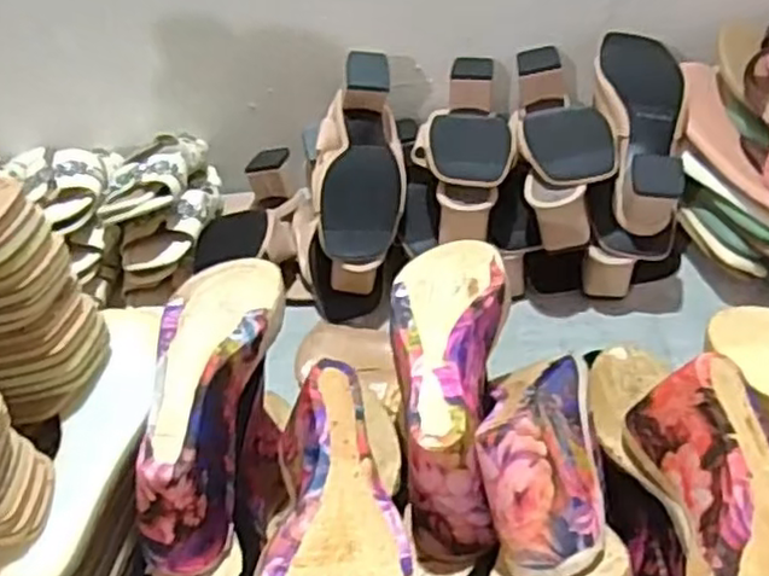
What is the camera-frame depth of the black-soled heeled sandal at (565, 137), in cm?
83.7
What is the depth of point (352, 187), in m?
0.79
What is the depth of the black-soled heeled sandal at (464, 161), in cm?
86.1
